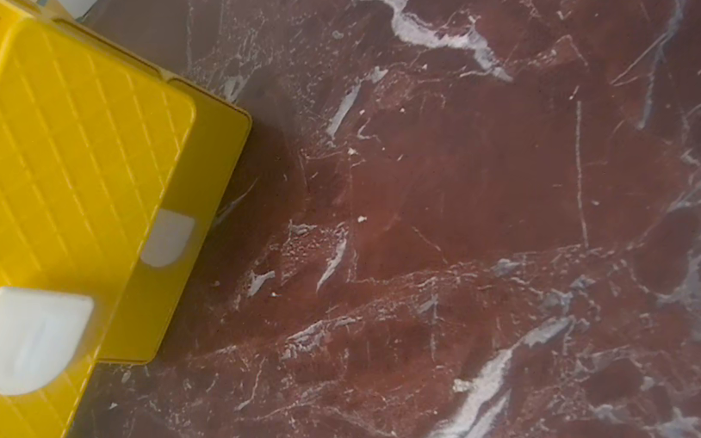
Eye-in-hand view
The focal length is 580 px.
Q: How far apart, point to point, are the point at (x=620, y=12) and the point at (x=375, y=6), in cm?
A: 13.8 centimetres
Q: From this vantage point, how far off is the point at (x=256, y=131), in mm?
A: 404 millimetres
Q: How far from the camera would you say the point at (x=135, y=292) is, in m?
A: 0.380 metres
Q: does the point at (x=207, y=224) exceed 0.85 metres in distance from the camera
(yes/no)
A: No
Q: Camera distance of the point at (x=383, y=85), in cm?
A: 34.3 centimetres
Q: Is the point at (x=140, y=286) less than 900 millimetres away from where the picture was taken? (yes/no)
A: Yes
